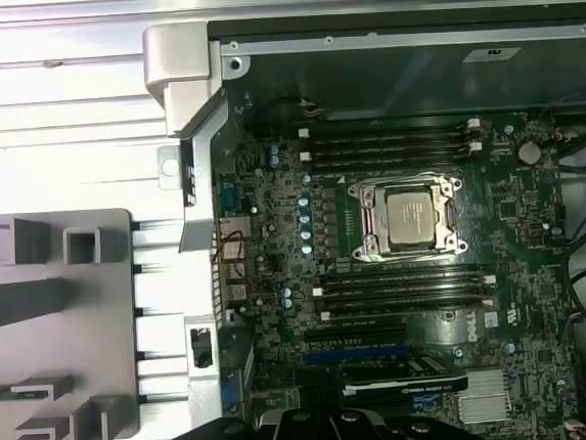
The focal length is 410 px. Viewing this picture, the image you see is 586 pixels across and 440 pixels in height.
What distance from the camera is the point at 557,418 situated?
1.150 ft

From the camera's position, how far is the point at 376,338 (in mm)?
351

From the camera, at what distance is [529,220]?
1.188ft

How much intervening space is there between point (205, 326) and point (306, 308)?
16.0cm

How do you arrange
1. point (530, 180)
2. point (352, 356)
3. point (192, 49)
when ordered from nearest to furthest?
point (192, 49), point (352, 356), point (530, 180)

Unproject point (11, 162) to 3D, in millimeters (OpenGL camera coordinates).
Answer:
(-263, 54, -376)

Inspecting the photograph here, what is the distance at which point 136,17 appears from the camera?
0.39 metres

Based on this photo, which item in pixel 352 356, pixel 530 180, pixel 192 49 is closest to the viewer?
pixel 192 49

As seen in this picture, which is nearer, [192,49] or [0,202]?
[192,49]

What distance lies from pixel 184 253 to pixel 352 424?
12.4 cm

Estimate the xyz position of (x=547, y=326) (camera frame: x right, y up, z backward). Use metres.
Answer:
(0.228, -0.096, -0.356)

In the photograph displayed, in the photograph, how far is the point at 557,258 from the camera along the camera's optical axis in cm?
36.0

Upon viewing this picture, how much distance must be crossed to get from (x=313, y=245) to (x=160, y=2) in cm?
27.2

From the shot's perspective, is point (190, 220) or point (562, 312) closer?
point (190, 220)

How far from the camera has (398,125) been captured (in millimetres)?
365

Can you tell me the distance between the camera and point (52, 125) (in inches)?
14.94

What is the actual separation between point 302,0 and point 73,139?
0.25 m

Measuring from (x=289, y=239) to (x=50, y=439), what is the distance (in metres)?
0.26

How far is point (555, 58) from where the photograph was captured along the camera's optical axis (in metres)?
0.25

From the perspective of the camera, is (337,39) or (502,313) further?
(502,313)

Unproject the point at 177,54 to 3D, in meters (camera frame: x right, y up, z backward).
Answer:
(-0.060, 0.086, -0.212)

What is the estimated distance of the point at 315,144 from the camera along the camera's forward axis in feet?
1.18

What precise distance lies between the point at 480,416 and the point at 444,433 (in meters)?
0.29
